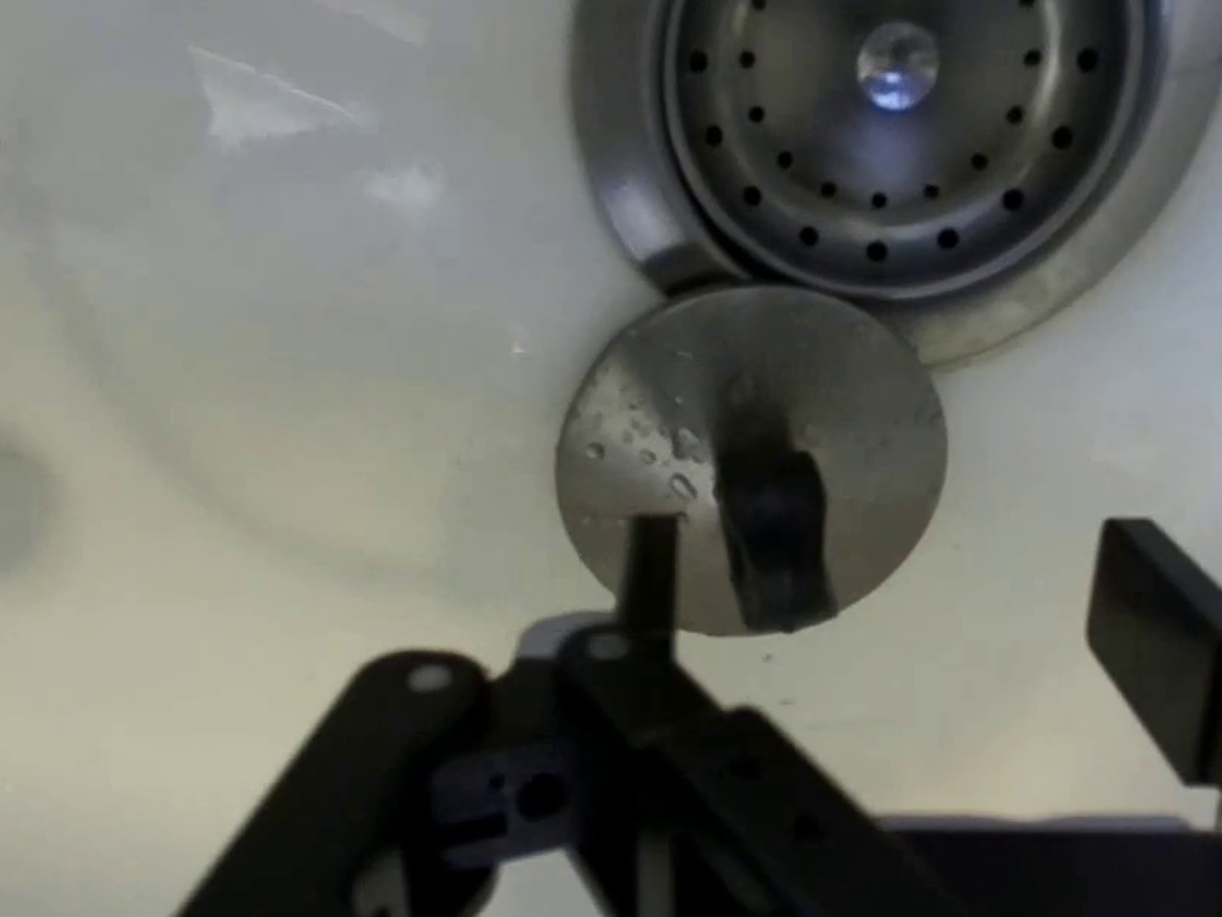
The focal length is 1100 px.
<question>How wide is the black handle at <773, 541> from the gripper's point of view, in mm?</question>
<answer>roughly 17 mm</answer>
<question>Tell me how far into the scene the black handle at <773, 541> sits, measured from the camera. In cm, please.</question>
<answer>roughly 18.1 cm</answer>
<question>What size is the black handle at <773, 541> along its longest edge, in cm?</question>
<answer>roughly 3.2 cm</answer>
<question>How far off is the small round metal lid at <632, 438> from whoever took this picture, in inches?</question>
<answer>roughly 7.9 in</answer>
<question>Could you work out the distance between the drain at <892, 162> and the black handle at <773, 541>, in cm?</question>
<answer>roughly 7.1 cm</answer>
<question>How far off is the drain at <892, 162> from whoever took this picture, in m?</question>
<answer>roughly 0.193 m</answer>
